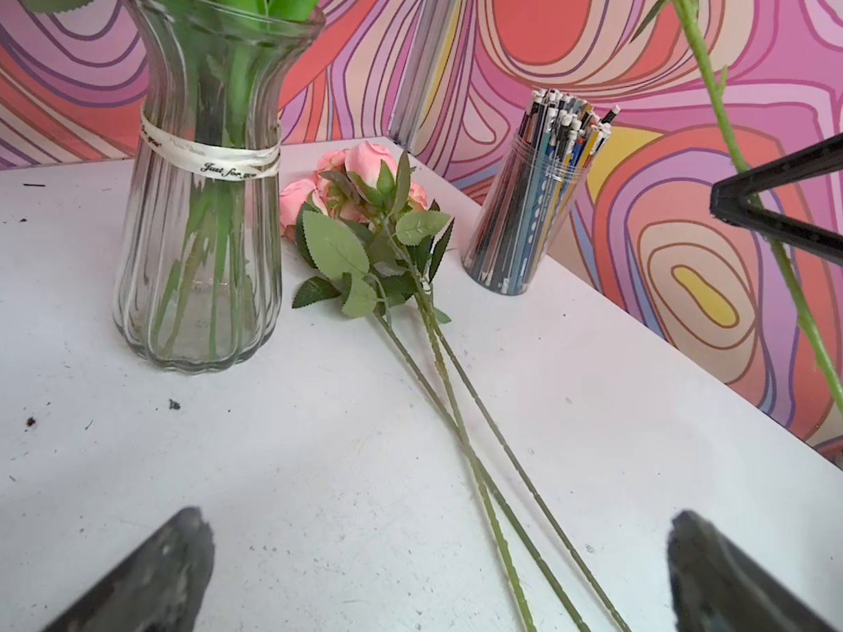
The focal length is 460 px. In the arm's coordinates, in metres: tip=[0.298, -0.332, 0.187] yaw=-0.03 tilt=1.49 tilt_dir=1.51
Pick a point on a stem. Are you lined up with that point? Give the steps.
Stem: pixel (545, 509)
Where the gripper would land if lowered vertically: below the image
Offset right in the image ≈ 0.143 m
Offset up in the image ≈ 0.136 m
Image right, in the arm's axes = (cos(yaw), sin(yaw)) = (cos(-0.03), sin(-0.03)) = (1.000, -0.030)
Image up, in the arm's axes = (-sin(yaw), cos(yaw)) = (0.030, 1.000)
Move = offset right × image right + offset up × image up = 0.143 × (1.000, -0.030) + 0.136 × (0.030, 1.000) = (0.147, 0.132) m
Target = tip + move = (0.298, -0.332) + (0.147, 0.132) = (0.445, -0.200) m
Distance to move = √(0.147² + 0.132²) = 0.198 m
Lined up (within 0.02 m)? 0.198 ≥ 0.02, so no
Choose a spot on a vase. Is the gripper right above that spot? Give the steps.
Vase: pixel (200, 253)
Where the gripper would land if lowered vertically: below the image
Offset right in the image ≈ -0.111 m
Offset up in the image ≈ 0.175 m
Image right, in the arm's axes = (cos(yaw), sin(yaw)) = (cos(-0.03), sin(-0.03)) = (1.000, -0.030)
Image up, in the arm's axes = (-sin(yaw), cos(yaw)) = (0.030, 1.000)
Move = offset right × image right + offset up × image up = -0.111 × (1.000, -0.030) + 0.175 × (0.030, 1.000) = (-0.106, 0.178) m
Target = tip + move = (0.298, -0.332) + (-0.106, 0.178) = (0.192, -0.154) m
Distance to move = √((-0.106)² + 0.178²) = 0.207 m
Lined up (within 0.02 m)? 0.207 ≥ 0.02, so no
